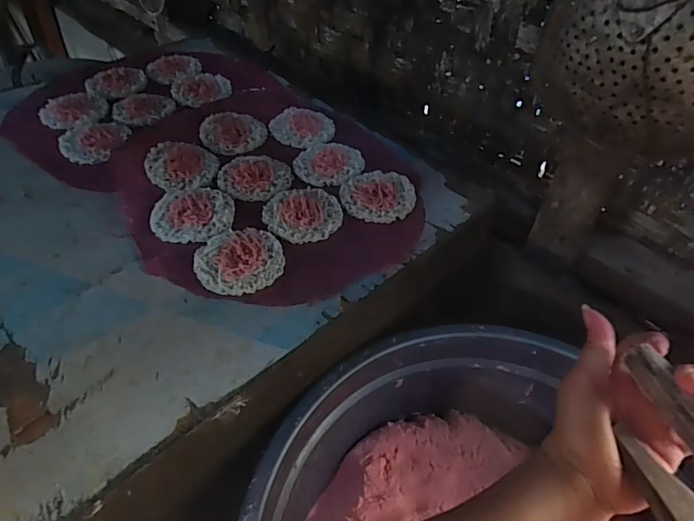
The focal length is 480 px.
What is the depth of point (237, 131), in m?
0.581
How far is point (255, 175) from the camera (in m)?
0.530
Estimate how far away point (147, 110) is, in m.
0.627
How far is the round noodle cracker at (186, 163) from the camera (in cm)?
53.5
